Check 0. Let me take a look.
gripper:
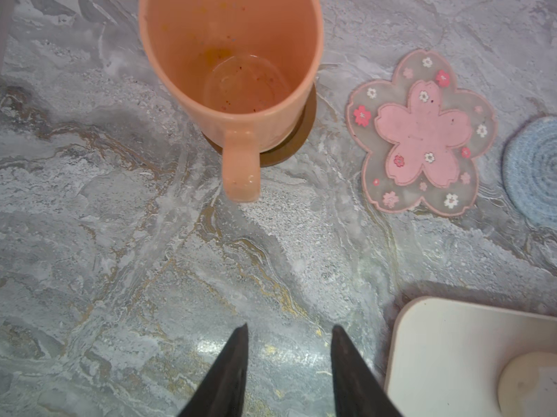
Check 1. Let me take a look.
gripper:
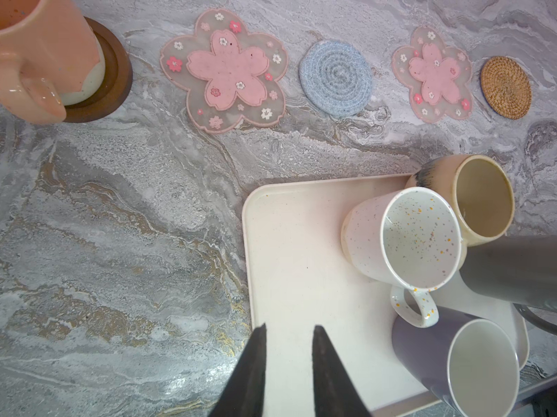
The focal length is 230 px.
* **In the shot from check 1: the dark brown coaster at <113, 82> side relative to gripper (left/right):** left
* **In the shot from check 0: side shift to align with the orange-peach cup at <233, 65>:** 4.5 cm to the left
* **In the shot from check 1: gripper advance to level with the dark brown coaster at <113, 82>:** 22.0 cm
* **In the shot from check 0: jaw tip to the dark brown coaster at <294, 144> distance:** 15.4 cm
